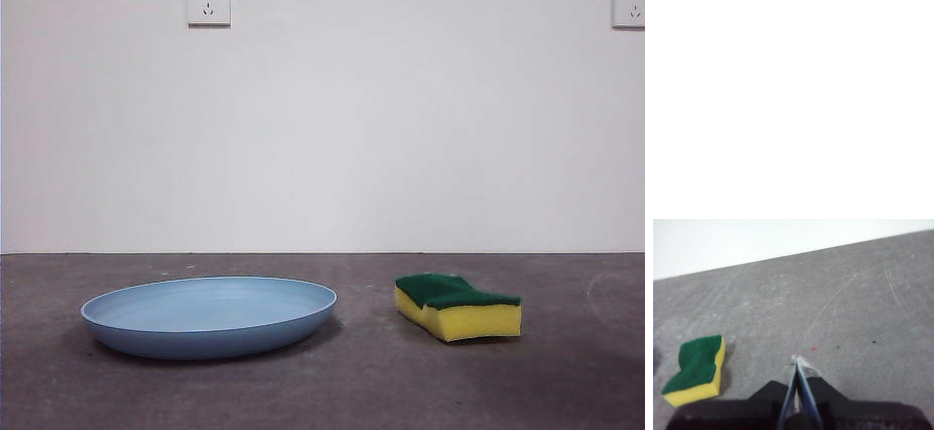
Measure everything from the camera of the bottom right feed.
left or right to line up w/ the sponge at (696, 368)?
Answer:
left
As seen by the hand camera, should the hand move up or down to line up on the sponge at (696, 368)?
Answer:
down
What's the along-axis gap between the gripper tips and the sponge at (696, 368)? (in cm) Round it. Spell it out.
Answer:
twelve centimetres
